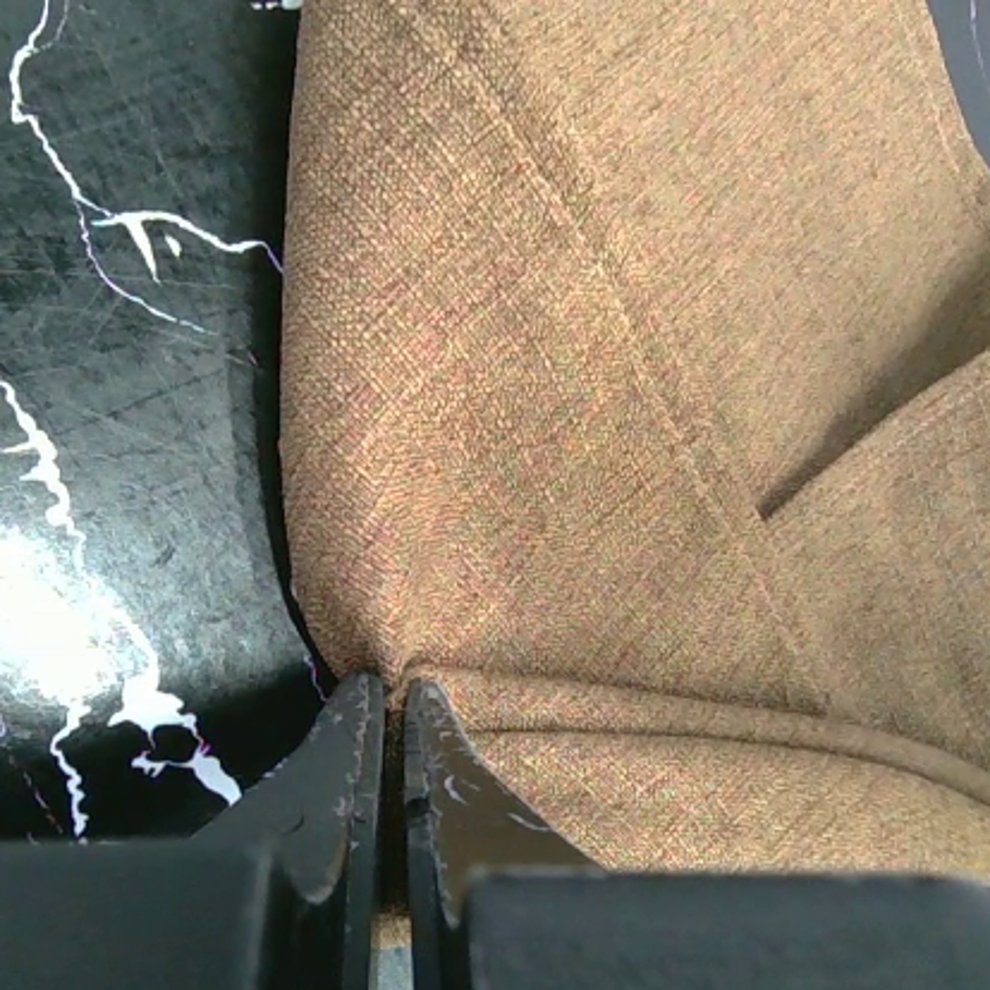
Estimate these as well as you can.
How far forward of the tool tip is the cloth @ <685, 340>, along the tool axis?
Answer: 3.3 inches
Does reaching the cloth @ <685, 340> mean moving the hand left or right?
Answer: right
